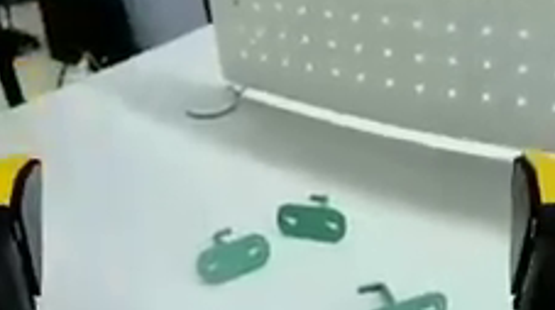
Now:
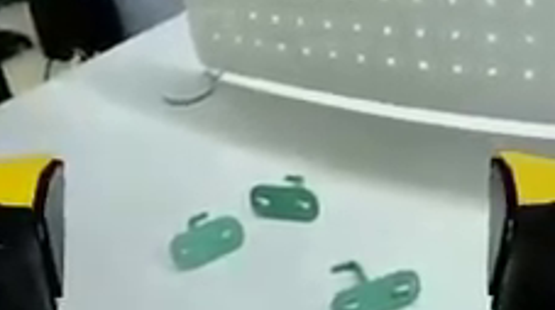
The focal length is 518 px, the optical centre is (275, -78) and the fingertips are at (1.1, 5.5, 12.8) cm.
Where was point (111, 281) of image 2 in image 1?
[138, 292]
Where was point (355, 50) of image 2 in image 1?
[382, 74]
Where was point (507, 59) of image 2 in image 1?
[534, 91]
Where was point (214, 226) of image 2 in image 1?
[242, 243]
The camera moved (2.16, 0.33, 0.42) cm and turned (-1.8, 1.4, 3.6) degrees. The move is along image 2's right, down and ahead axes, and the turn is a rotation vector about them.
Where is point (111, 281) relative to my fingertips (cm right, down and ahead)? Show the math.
Match in image 1: (138, 292)
Lens distortion: too large to triangulate
Depth by eye ≈ 23.8 cm
Right of the camera ≈ -9.6 cm
Down from the camera ≈ 21.1 cm
From the fingertips = (right, down, depth) - fingertips = (-9.6, 21.1, 23.8) - (1.1, 5.5, 12.8) = (-10.7, 15.6, 11.0) cm
If I closed now, would that point be between the fingertips? no
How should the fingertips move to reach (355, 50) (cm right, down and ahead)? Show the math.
Match in image 1: (382, 74)
Lens distortion: too large to triangulate
Depth by eye ≈ 37.9 cm
Right of the camera ≈ 6.0 cm
Down from the camera ≈ 9.7 cm
From the fingertips = (right, down, depth) - fingertips = (6.0, 9.7, 37.9) - (1.1, 5.5, 12.8) = (4.9, 4.2, 25.1) cm
If I closed now, would that point be between the fingertips? no
